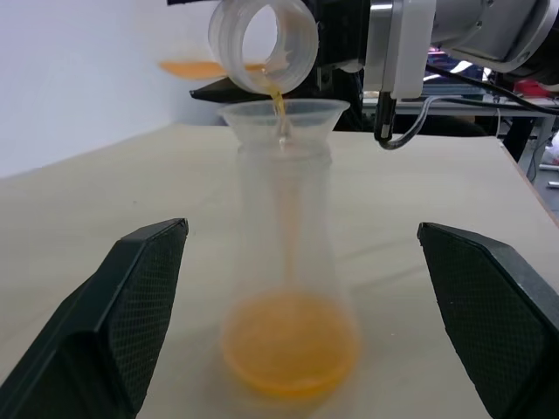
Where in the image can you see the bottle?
(288, 289)

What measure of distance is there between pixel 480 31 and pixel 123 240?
0.29 metres

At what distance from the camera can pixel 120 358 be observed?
2.41 inches

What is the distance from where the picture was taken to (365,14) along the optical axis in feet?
0.56

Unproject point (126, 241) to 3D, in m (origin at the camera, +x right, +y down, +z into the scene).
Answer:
(-0.034, 0.007, 0.076)

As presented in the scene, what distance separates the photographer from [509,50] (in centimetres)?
26.2

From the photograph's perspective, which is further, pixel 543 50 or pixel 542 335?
pixel 543 50

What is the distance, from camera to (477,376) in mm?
73

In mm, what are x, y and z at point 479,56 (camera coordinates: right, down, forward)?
(157, -121, 265)

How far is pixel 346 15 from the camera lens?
0.579 feet

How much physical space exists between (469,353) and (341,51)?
0.16 m

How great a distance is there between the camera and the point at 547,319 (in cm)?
5.8

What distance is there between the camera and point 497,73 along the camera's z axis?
0.29m

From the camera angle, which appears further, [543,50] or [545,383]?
[543,50]

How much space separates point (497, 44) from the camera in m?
0.26

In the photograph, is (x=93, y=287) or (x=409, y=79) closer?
(x=93, y=287)

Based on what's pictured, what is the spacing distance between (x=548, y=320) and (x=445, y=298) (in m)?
0.03
